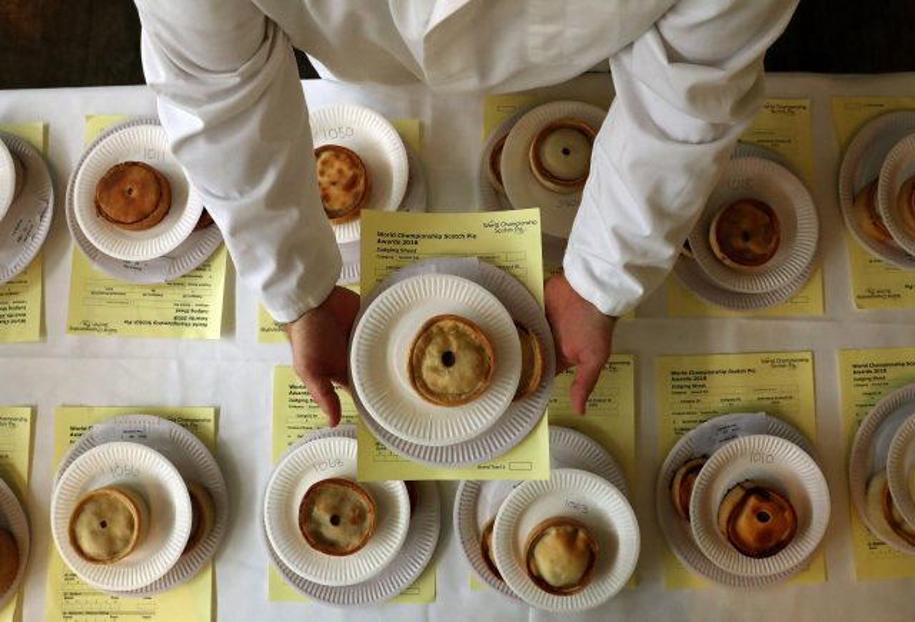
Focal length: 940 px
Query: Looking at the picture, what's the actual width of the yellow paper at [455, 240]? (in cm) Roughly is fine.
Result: 19 centimetres.
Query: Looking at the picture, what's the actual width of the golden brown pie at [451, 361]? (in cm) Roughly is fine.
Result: 9 centimetres.
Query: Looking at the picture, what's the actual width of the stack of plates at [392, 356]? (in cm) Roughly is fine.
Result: 23 centimetres.
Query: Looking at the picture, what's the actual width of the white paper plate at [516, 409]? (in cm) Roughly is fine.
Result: 22 centimetres.
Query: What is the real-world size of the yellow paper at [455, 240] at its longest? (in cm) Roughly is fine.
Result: 29 centimetres.
